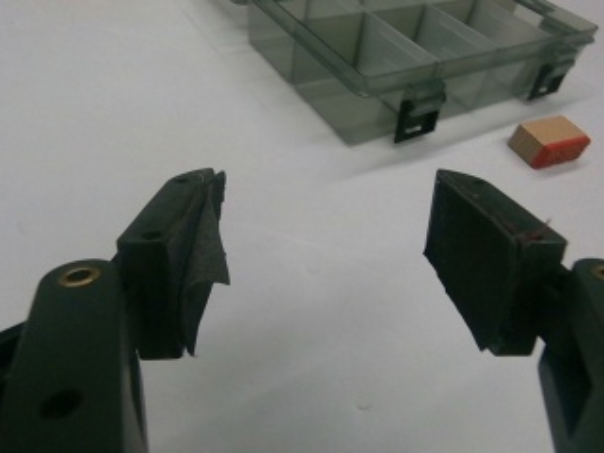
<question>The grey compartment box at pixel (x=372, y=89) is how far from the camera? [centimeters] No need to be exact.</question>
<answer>19</answer>
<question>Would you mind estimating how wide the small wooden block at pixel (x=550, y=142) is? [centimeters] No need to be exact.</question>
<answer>3</answer>
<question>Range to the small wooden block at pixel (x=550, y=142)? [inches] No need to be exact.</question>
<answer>9</answer>
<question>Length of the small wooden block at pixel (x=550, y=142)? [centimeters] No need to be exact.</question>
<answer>4</answer>
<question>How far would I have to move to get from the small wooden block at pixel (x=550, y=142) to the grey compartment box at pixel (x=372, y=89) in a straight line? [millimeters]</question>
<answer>107</answer>
